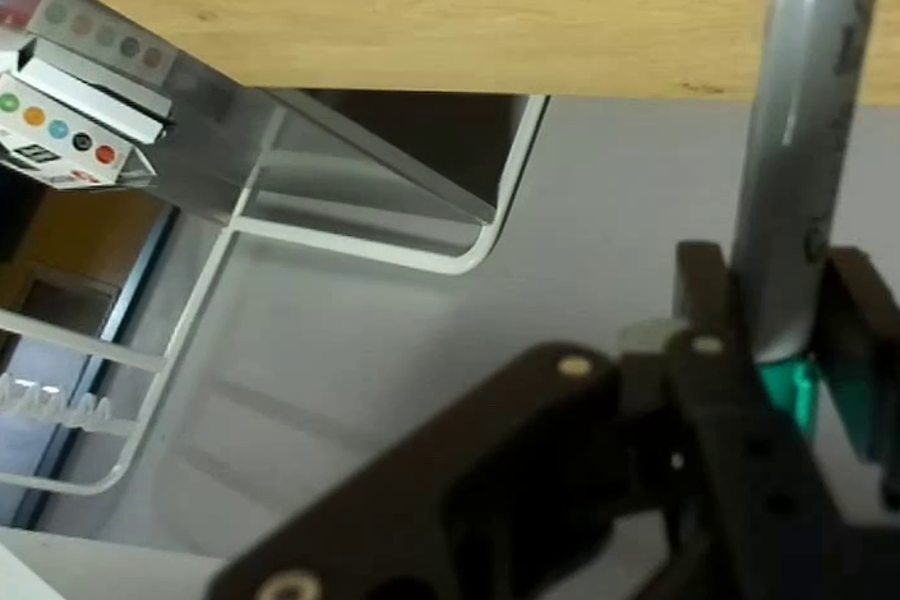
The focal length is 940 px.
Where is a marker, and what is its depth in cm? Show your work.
Location: (824, 38)
Opposite edges: (758, 80), (855, 98)
Span in the image = √((855 - 758)² + (98 - 80)²) = 99 px
Physical span ≈ 1.4 cm
Depth = focal length × physical span / span in the image = 940 × 1.4 / 99 = 13.3 cm
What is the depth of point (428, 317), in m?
1.132
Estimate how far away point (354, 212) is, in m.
1.260
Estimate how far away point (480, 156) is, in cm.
110.2
